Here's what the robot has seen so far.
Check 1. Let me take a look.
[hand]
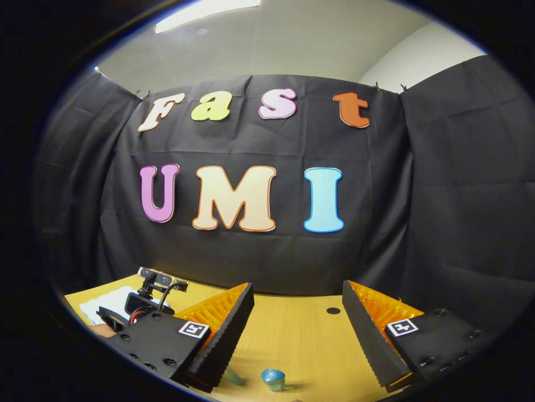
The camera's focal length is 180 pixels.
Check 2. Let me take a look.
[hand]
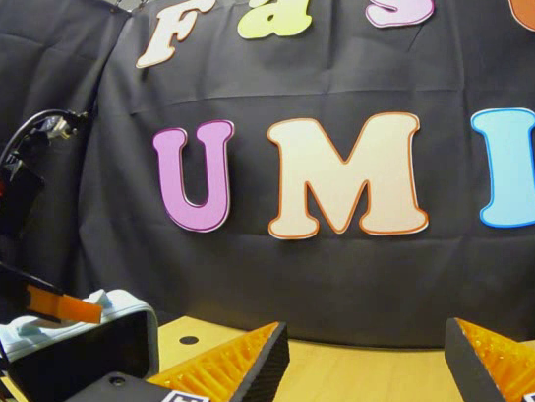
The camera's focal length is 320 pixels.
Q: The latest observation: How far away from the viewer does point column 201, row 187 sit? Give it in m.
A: The distance from the camera to point column 201, row 187 is 0.845 m.
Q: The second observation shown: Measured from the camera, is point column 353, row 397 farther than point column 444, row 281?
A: No.
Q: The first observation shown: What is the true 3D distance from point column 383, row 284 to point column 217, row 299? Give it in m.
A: Going straight from point column 383, row 284 to point column 217, row 299 covers 0.919 m.
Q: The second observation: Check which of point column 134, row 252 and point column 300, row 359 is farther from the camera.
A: Of the two, point column 134, row 252 and point column 300, row 359, the farther is point column 134, row 252.
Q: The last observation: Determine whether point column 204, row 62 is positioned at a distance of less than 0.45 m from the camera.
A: No.
